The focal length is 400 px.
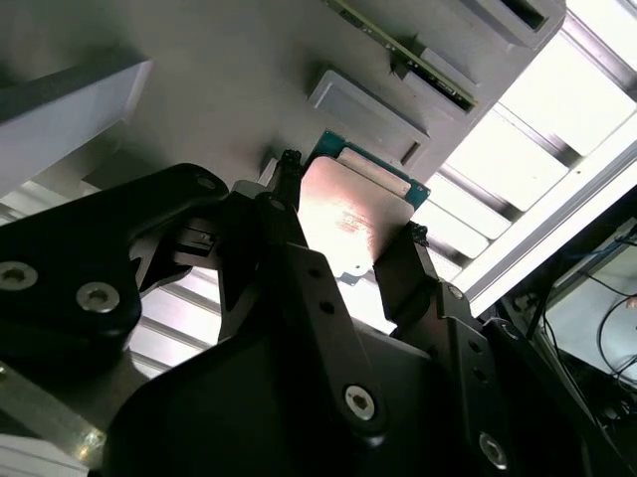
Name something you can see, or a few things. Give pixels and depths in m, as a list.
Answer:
- cpu (350,224): 0.144 m

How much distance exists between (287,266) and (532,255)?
203 millimetres

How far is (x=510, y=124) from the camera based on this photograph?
0.635ft

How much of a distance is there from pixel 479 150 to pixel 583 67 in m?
0.056

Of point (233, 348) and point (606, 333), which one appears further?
point (606, 333)

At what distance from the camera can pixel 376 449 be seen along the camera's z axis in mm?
59

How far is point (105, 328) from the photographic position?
0.061m

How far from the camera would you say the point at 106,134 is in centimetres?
19.4

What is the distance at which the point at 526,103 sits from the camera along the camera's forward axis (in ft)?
0.615

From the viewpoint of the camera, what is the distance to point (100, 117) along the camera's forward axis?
15.9cm

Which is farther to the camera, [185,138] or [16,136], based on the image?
[185,138]

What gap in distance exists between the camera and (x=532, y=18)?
0.471ft

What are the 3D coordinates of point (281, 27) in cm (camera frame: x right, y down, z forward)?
(-1.5, -8.9, 16.6)

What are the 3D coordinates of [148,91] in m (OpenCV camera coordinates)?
(-0.078, -0.067, 0.182)

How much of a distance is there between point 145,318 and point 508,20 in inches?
10.57

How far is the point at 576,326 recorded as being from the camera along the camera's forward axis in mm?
1247

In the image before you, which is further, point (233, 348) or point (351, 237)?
point (351, 237)

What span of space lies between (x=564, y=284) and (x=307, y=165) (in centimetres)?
126.1
